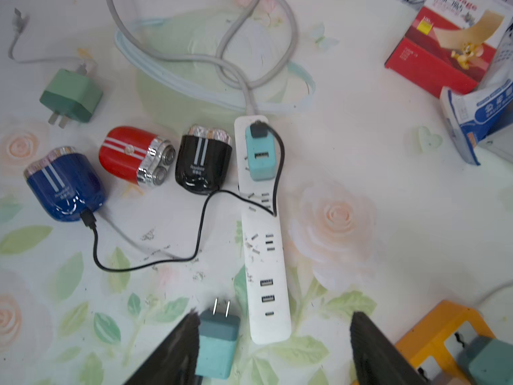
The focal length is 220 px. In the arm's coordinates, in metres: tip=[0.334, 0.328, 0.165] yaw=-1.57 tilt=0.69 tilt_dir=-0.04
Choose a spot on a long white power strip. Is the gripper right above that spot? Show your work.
Long white power strip: at (265, 255)
Going straight down, the gripper lands at: (270, 279)
Offset right in the image ≈ -0.006 m
Offset up in the image ≈ 0.022 m
Image right, in the arm's axes = (cos(yaw), sin(yaw)) = (cos(-1.57), sin(-1.57)) = (0.001, -1.000)
Image up, in the arm's axes = (-sin(yaw), cos(yaw)) = (1.000, 0.001)
Move = offset right · image right + offset up · image up = -0.006 · (0.001, -1.000) + 0.022 · (1.000, 0.001) = (0.022, 0.006) m
New position = tip + move = (0.334, 0.328) + (0.022, 0.006) = (0.356, 0.334) m
Length of the move = √(0.022² + 0.006²) = 0.023 m
Lined up (within 0.02 m)? 0.023 ≥ 0.02, so no
